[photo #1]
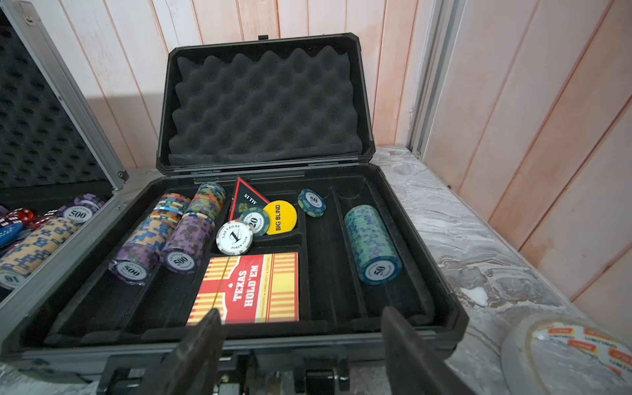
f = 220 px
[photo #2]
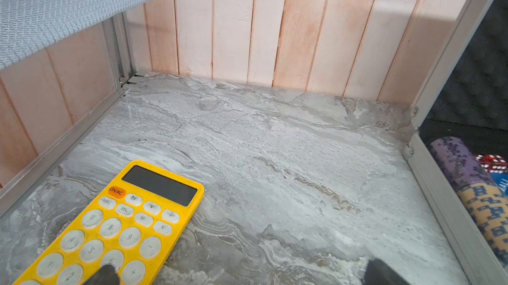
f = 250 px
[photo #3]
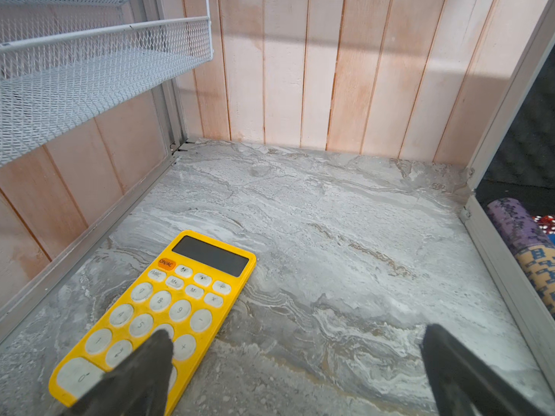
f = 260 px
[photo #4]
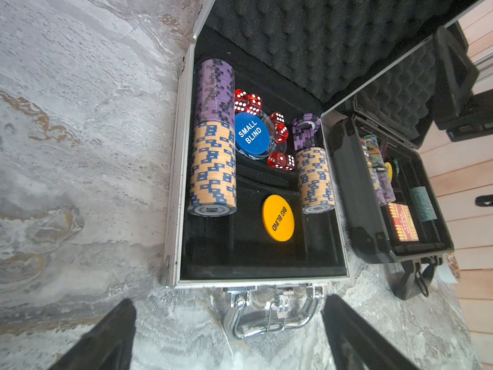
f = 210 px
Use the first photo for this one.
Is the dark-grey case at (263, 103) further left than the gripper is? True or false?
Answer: true
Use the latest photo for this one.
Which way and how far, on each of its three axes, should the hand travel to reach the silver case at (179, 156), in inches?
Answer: 1.6 in left, 1.2 in up, 3.9 in forward
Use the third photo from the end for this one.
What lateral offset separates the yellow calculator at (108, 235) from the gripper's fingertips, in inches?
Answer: 4.2 in left
